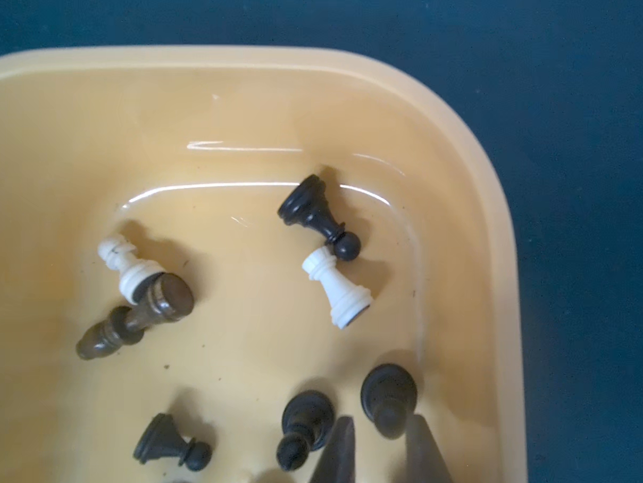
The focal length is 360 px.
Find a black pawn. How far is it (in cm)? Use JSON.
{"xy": [303, 210], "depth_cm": 13.5}
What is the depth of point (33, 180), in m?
0.121
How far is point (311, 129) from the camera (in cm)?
12.7
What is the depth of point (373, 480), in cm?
13.7
